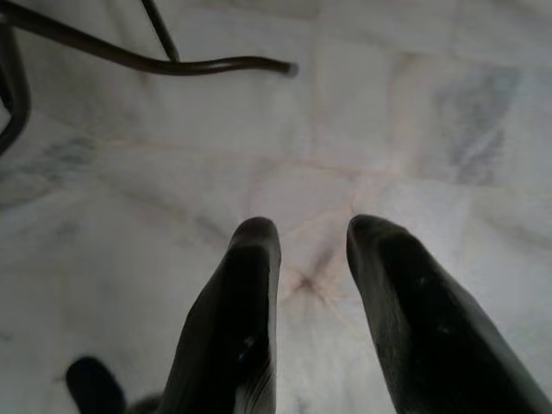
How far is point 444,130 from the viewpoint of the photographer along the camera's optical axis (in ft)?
2.384

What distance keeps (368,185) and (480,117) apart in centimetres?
30.3

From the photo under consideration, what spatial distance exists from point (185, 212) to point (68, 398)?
0.394m

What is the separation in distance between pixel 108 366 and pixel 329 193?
52.4cm

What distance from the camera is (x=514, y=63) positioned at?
787 millimetres

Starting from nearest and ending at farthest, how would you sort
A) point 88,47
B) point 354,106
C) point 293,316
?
1. point 88,47
2. point 293,316
3. point 354,106

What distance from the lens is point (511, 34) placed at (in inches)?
31.51

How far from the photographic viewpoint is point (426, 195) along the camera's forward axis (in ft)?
2.253

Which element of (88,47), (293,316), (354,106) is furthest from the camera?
(354,106)

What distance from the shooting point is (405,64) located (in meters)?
0.783

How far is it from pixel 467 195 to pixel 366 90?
11.79 inches

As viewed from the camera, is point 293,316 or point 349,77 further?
point 349,77

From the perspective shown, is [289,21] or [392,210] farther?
[289,21]

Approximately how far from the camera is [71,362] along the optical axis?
2.085 ft

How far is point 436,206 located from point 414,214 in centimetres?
4.9

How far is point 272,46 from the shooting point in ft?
2.551

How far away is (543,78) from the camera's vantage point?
781mm

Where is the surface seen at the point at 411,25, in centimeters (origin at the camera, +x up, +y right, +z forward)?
(41.6, 31.7, 80.6)

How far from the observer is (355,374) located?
0.643 m

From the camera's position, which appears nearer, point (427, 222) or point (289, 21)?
point (427, 222)

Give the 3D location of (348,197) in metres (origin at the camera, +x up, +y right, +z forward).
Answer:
(0.012, 0.140, 0.679)

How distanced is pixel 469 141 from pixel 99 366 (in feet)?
2.790

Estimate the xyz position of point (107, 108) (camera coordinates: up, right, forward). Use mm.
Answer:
(215, -382, 782)
